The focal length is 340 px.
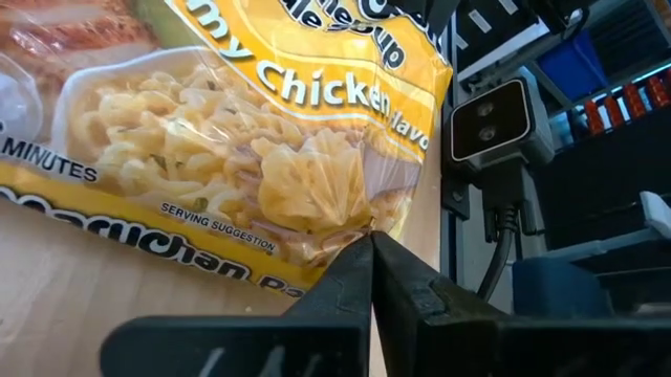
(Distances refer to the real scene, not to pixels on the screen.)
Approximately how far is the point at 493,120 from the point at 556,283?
82.6 cm

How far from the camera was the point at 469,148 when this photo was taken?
185 mm

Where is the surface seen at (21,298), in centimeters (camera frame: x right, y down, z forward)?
(-6.4, 2.2, 6.8)

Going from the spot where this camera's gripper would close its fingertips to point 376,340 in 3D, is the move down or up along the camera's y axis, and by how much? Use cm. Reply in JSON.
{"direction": "down", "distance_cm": 3.4}

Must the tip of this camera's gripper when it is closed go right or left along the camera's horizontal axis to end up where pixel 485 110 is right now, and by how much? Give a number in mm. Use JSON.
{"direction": "right", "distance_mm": 72}

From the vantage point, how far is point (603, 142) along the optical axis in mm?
2009

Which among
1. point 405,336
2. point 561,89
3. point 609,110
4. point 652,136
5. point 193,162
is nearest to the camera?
point 405,336

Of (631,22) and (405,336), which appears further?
(631,22)

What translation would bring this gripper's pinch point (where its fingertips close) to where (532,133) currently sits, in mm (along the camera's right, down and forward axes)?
(83, -47, 53)

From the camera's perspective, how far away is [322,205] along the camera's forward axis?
0.313 feet

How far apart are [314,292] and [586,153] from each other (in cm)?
252.0

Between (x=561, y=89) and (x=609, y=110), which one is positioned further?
(x=609, y=110)

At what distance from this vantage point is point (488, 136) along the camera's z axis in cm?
18.0

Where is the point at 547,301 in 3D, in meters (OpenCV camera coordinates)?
(0.501, 0.262, 0.805)

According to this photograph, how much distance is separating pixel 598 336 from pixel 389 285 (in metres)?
0.05

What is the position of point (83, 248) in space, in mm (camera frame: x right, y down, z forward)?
(-58, 13, 77)

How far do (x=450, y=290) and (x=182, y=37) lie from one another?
0.09 meters

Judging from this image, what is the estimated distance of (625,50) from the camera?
75.37 inches

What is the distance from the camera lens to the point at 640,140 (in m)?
1.85

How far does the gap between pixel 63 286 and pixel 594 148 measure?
2556 millimetres

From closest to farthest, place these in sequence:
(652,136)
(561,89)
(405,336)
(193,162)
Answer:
(405,336), (193,162), (652,136), (561,89)

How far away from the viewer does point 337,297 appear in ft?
0.21

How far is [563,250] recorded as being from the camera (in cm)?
95.7

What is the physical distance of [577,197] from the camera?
1.98 meters

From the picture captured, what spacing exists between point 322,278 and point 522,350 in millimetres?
44

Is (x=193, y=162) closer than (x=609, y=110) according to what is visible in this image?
Yes

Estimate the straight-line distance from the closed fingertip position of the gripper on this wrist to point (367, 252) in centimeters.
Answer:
2.3
